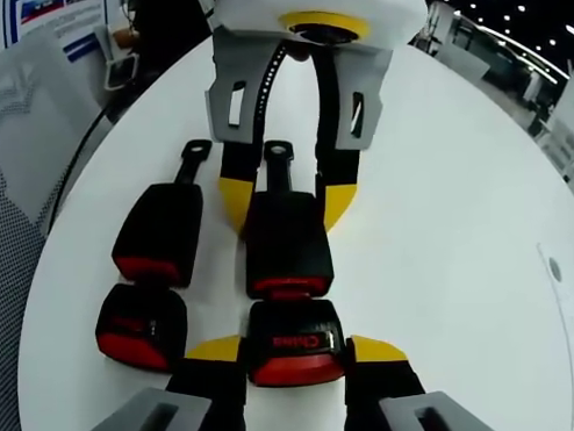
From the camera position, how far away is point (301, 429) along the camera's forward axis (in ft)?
0.337

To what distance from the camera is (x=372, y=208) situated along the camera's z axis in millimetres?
213

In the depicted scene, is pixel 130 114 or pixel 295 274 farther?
pixel 130 114

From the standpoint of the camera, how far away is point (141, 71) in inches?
43.55

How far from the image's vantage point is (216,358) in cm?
8.0

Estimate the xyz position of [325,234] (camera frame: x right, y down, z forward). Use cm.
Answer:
(2.5, 1.2, 15.5)

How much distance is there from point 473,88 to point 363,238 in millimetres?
1053

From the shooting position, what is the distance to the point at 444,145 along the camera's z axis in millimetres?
316

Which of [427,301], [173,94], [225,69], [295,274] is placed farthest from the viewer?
[173,94]

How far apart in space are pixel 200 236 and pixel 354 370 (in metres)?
0.142

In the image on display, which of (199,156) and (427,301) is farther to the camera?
(199,156)

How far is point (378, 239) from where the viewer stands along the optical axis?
193 millimetres

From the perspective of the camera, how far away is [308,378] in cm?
10.2

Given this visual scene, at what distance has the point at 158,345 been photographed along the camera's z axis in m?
0.099

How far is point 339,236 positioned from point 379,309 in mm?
65

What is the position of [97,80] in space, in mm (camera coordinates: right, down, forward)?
(-1478, -1056, 1273)

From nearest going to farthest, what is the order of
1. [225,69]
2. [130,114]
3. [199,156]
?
[225,69] < [199,156] < [130,114]

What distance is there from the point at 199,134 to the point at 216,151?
42mm

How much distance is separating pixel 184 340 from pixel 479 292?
24.1cm

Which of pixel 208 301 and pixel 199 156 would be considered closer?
pixel 208 301

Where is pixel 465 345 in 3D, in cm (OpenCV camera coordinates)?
(14.2, 10.3, 13.8)

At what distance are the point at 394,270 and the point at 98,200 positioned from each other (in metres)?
0.270

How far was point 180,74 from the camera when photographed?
1.225 feet
